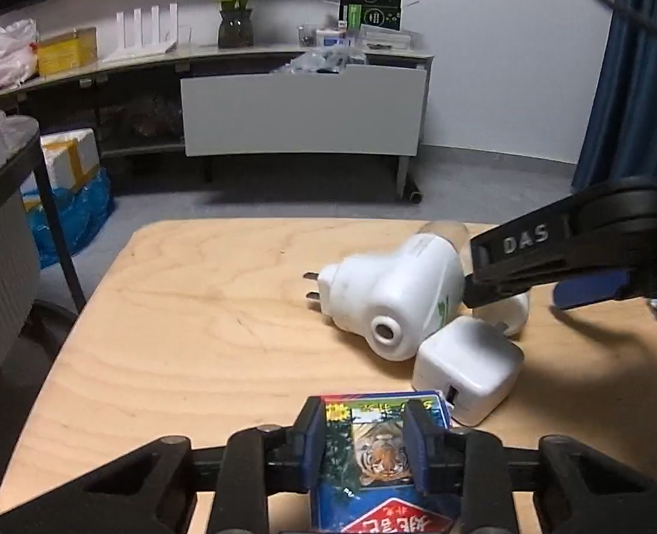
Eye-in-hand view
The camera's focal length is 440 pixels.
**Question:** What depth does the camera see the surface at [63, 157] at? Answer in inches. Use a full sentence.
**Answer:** From the lens, the surface at [63, 157] is about 37.5 in away.

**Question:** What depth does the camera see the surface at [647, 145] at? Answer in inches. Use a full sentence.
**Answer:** From the lens, the surface at [647, 145] is about 42.9 in away.

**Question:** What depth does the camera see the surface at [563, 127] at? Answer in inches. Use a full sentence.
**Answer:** From the lens, the surface at [563, 127] is about 58.9 in away.

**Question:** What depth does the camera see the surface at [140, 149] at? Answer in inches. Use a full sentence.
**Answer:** From the lens, the surface at [140, 149] is about 47.0 in away.

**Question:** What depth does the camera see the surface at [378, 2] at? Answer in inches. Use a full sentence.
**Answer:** From the lens, the surface at [378, 2] is about 46.9 in away.

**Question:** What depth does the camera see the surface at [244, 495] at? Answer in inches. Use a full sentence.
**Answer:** From the lens, the surface at [244, 495] is about 2.8 in away.

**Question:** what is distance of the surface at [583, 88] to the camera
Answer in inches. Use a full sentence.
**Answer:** The camera is separated from the surface at [583, 88] by 54.5 in.

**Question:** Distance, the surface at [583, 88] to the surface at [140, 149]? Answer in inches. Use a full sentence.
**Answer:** The distance from the surface at [583, 88] to the surface at [140, 149] is 62.0 in.

